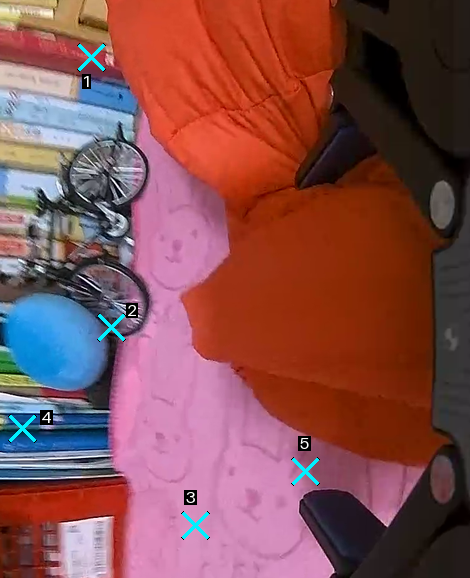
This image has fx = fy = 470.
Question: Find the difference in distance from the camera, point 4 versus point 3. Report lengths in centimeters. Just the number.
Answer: 5.5

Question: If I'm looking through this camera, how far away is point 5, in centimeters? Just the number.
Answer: 19.9

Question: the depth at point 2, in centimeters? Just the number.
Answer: 33.9

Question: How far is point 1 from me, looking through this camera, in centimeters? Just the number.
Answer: 33.6

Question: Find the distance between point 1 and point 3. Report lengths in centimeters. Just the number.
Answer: 35.7

